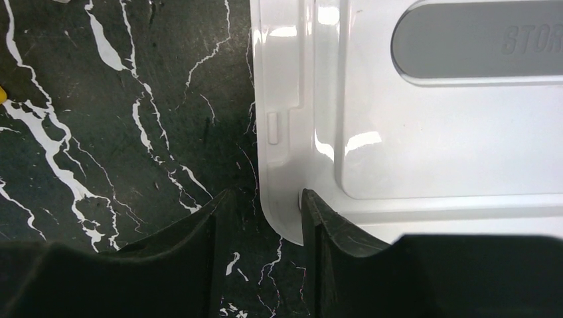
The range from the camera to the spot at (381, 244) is 3 inches.
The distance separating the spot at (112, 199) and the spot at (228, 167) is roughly 3 inches.
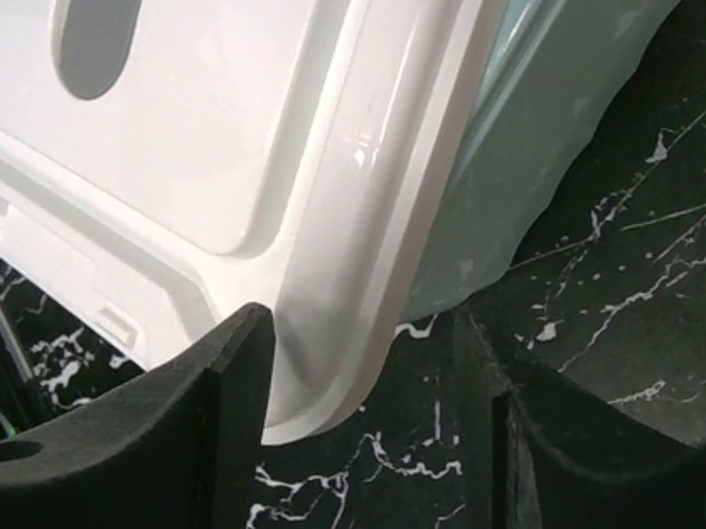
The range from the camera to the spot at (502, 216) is 11 inches.
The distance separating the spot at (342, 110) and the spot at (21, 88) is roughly 5 inches.
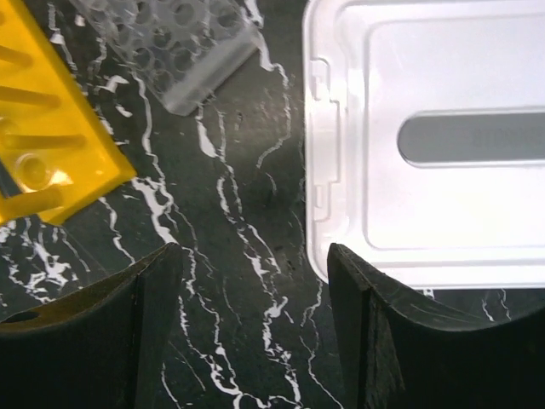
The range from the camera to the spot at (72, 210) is 11 inches.
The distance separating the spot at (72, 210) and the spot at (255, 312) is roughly 6 inches.
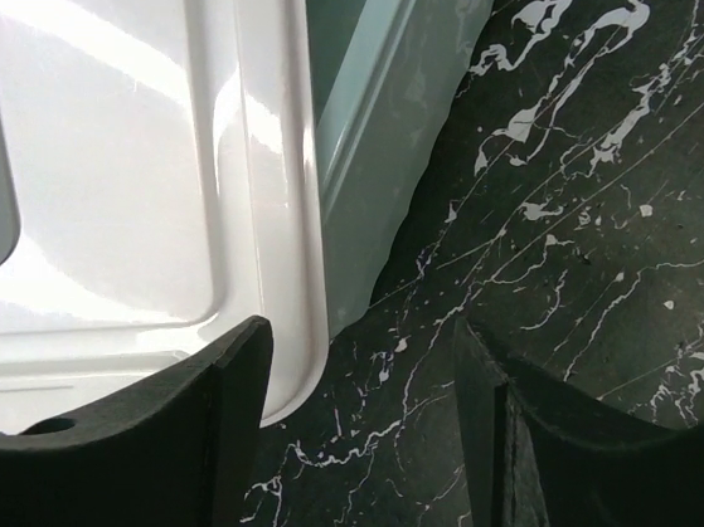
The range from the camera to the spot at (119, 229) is 7 inches.
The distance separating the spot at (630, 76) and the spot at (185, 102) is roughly 9 inches.
